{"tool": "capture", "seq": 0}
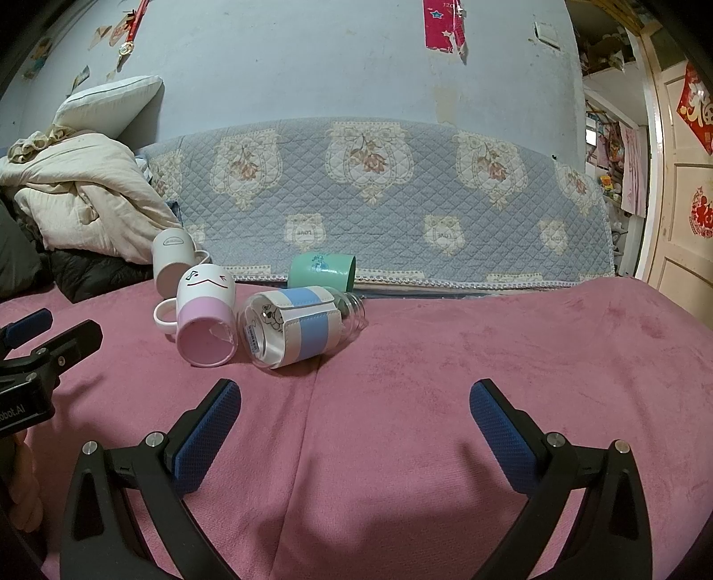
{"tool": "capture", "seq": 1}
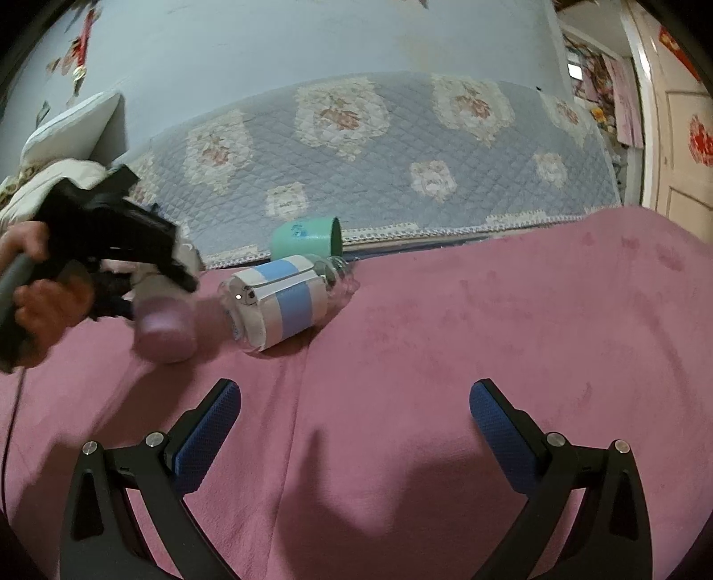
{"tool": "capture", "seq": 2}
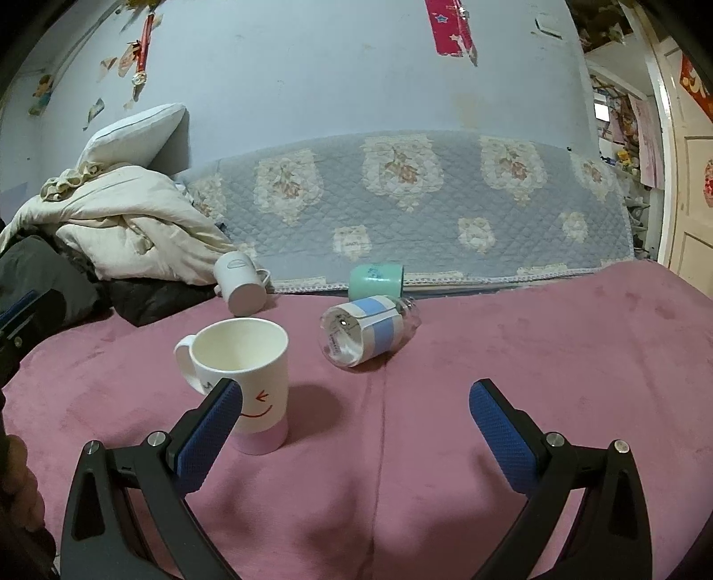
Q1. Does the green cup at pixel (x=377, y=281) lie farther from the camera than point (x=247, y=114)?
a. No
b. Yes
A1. a.

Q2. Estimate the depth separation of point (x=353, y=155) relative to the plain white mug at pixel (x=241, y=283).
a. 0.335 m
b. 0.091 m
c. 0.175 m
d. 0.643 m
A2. c.

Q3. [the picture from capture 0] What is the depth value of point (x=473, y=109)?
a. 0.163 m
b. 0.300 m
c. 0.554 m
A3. c.

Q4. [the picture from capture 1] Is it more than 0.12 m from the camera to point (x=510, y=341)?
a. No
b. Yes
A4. b.

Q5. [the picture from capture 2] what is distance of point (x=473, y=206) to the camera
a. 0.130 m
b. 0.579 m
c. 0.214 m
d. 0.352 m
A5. b.

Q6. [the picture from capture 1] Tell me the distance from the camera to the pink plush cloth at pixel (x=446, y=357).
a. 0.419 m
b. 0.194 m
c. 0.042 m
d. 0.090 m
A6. b.

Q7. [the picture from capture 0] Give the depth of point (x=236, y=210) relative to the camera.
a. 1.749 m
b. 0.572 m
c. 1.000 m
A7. b.

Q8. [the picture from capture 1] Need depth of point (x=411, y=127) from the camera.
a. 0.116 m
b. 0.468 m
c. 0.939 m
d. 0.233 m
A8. b.

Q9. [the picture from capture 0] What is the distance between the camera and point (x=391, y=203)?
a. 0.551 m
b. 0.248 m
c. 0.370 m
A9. a.

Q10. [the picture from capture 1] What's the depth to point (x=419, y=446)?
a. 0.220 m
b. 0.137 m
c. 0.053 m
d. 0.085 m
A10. b.

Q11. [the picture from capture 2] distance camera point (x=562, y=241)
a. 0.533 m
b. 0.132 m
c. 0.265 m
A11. a.

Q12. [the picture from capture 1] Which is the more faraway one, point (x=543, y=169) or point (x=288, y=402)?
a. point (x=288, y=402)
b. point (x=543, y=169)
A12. b.

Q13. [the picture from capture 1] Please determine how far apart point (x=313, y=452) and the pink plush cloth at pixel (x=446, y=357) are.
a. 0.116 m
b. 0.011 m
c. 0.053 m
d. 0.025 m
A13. a.

